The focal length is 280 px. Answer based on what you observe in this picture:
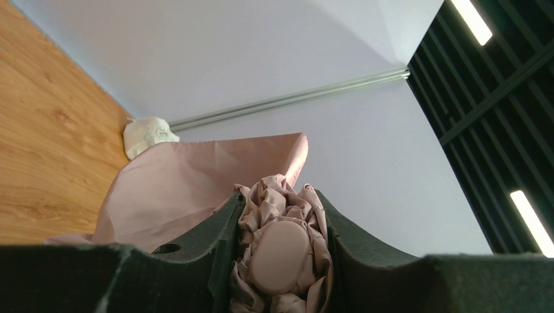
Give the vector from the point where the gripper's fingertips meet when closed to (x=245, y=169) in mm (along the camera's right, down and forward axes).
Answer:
(-23, -10, 43)

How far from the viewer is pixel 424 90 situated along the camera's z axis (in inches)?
107.97

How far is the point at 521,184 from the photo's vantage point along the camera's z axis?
1953 mm

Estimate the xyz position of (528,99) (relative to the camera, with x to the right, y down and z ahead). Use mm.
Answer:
(1676, -408, 1894)

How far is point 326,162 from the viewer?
90.6cm

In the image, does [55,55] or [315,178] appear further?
[315,178]

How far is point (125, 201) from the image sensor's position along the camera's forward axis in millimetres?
190

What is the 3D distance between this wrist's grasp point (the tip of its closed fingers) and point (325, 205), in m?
0.036

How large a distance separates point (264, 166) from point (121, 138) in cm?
67.3

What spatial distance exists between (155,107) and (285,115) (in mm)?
414

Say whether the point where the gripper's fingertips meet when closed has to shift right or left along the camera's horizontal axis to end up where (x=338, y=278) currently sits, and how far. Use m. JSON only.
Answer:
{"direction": "right", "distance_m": 0.017}

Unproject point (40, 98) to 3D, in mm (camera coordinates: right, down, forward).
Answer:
(-410, -104, 472)

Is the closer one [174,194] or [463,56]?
[174,194]

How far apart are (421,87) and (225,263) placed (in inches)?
122.81

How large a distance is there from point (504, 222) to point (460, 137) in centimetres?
74.2

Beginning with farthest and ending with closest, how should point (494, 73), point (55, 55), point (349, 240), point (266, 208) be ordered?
point (494, 73) > point (55, 55) > point (266, 208) > point (349, 240)

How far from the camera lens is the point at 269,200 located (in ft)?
0.367

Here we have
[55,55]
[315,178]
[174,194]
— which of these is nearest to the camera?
[174,194]

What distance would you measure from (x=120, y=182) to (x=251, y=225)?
0.444 ft

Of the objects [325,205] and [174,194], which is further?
[174,194]

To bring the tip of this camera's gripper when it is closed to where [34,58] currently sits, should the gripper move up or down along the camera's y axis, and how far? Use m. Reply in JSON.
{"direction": "up", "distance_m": 0.193}

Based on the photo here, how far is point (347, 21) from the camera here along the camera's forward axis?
0.740 meters

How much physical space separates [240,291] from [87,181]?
581 millimetres

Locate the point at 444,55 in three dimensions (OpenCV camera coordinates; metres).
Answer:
(1.380, -0.888, 2.375)

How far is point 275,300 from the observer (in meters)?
0.089

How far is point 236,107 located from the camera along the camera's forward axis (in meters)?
0.968

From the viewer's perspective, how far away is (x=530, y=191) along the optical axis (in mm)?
1925
